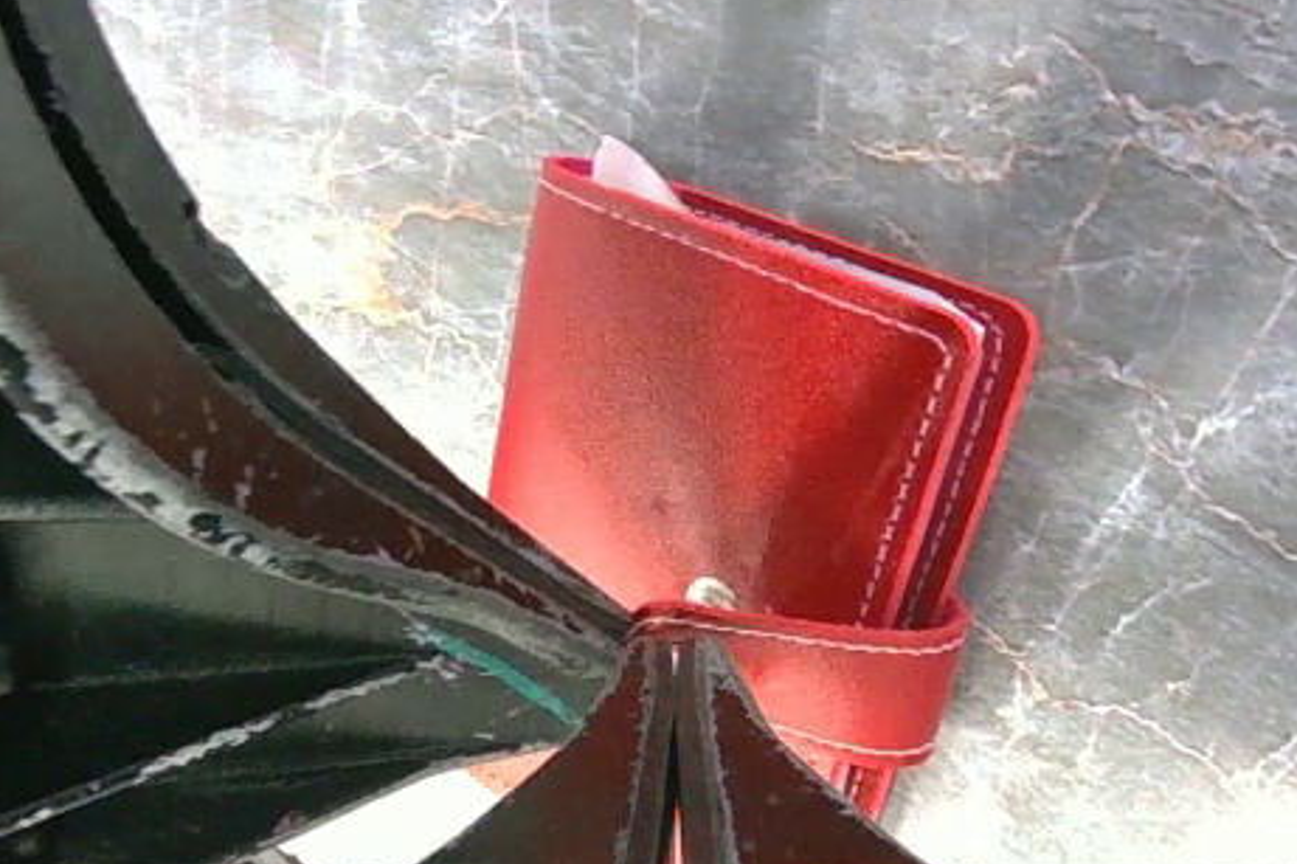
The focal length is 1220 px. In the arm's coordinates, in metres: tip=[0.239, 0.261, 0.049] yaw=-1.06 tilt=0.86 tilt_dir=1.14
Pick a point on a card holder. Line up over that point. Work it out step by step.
Card holder: pixel (766, 384)
Spot straight below the gripper: (770, 617)
Gap right in the image ≈ 0.000 m
Gap up in the image ≈ 0.032 m
Image right, in the arm's axes = (cos(yaw), sin(yaw)) = (cos(-1.06), sin(-1.06)) = (0.489, -0.872)
Image up, in the arm's axes = (-sin(yaw), cos(yaw)) = (0.872, 0.489)
Move = gap right × image right + gap up × image up = 0.000 × (0.489, -0.872) + 0.032 × (0.872, 0.489) = (0.028, 0.016) m
New position = tip + move = (0.239, 0.261) + (0.028, 0.016) = (0.267, 0.277) m
Length of the move = √(0.028² + 0.016²) = 0.032 m
Lined up already (within 0.02 m)? 0.032 ≥ 0.02, so no
